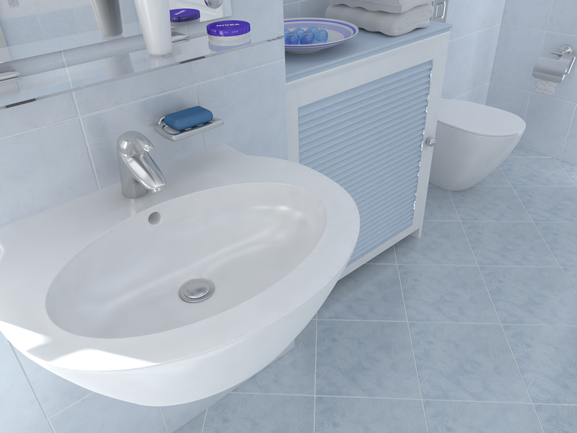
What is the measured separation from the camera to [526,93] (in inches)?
112

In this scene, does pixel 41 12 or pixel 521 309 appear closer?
pixel 41 12

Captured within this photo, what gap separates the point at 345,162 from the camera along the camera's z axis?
168 cm

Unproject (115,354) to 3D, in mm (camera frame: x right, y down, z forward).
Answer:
(-225, 180, 652)

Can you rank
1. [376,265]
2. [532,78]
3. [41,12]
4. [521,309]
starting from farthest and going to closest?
[532,78] → [376,265] → [521,309] → [41,12]

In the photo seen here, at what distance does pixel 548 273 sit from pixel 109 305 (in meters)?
1.79

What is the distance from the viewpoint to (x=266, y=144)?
1268 millimetres

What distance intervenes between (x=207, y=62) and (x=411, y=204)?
1271 mm

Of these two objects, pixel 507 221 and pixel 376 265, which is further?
pixel 507 221

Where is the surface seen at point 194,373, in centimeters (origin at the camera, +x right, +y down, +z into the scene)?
(-13, 21, 68)

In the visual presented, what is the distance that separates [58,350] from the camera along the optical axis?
0.66 metres

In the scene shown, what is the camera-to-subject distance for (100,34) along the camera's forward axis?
89 cm

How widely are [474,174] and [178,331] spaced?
2073 mm

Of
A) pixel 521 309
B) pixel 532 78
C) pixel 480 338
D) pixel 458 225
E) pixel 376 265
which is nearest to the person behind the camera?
pixel 480 338

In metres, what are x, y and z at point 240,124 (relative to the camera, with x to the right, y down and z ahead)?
(-0.11, -0.22, 1.19)

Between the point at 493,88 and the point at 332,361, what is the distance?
209cm

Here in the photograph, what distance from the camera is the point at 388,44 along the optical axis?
61.8 inches

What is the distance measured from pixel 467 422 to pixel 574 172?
181 centimetres

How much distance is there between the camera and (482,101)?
3.01 meters

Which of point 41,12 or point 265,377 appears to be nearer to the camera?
point 41,12

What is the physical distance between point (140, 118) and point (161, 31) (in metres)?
0.23

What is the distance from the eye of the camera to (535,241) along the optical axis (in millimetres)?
2215

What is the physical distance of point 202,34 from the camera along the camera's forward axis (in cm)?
98
